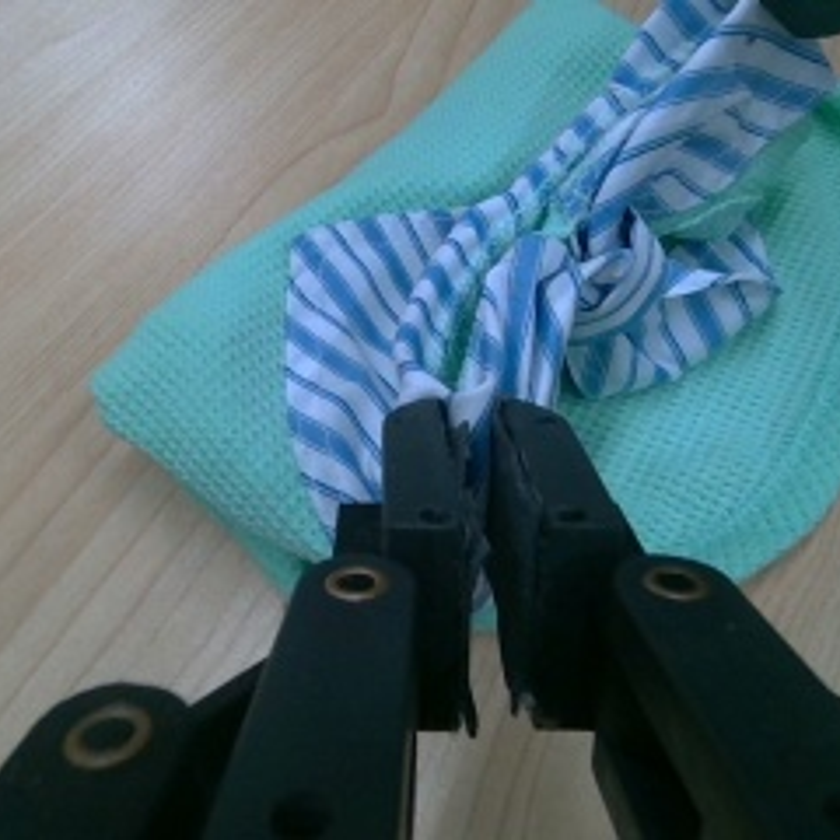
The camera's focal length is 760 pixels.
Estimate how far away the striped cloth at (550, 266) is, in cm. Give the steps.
Physical size: about 12.5 cm
Opposite edges: (291, 433), (836, 83)
Apparent size = sqrt((836 - 291)^2 + (433 - 83)^2) = 648 px
Depth = focal length * physical size / apparent size = 760 * 12.5 / 648 = 14.7 cm
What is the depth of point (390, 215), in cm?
16.9
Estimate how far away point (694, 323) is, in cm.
16.4
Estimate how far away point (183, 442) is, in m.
0.146
